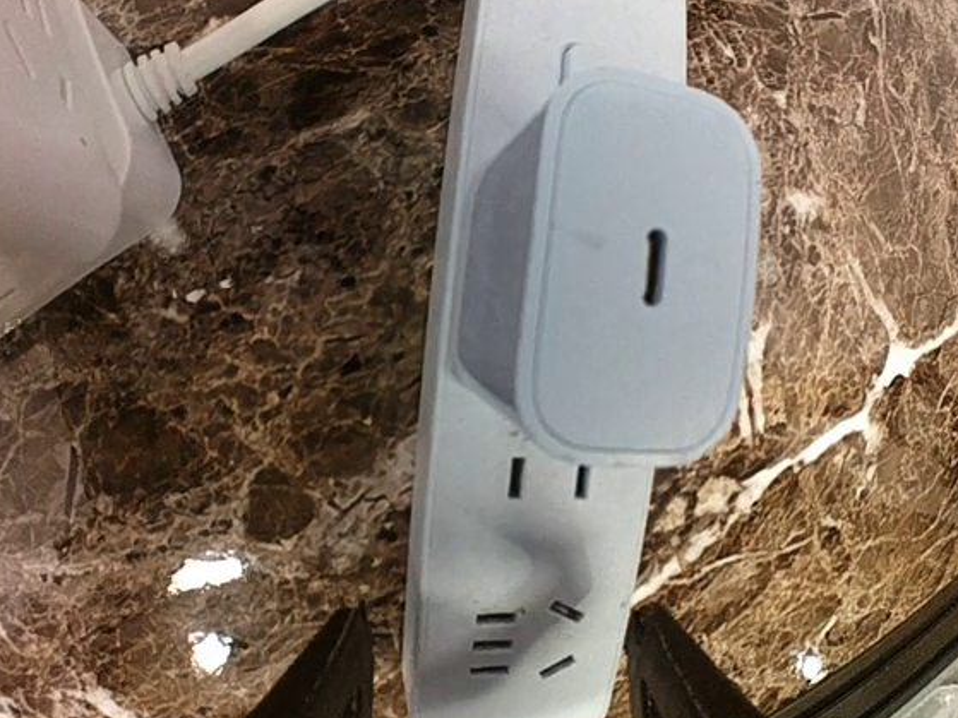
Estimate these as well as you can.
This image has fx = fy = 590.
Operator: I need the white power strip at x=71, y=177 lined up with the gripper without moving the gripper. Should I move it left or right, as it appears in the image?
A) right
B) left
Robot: A
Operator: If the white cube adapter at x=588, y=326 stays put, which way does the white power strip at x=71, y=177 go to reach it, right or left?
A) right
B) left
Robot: A
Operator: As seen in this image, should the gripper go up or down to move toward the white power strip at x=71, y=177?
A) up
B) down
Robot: A
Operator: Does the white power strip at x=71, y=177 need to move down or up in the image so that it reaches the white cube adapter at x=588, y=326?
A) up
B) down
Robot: B
